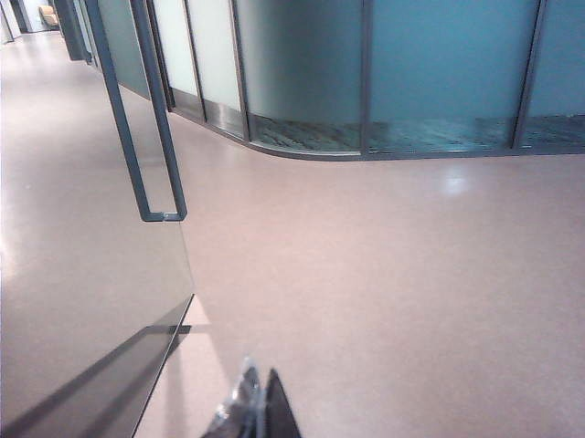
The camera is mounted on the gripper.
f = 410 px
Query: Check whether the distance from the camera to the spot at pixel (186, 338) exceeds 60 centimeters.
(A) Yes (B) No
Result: (A)
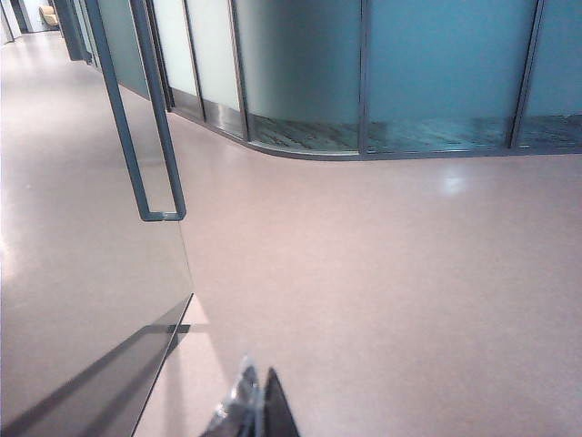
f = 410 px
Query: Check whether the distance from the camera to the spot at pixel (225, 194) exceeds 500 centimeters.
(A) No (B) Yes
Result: (A)
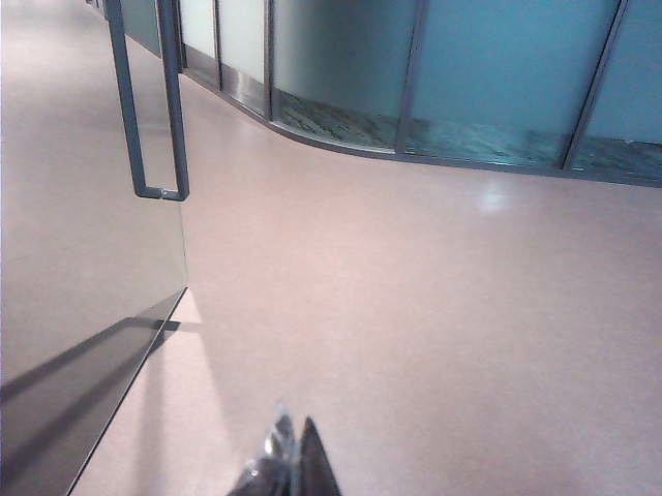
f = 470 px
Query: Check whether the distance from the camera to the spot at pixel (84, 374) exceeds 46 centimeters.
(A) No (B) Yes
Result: (B)
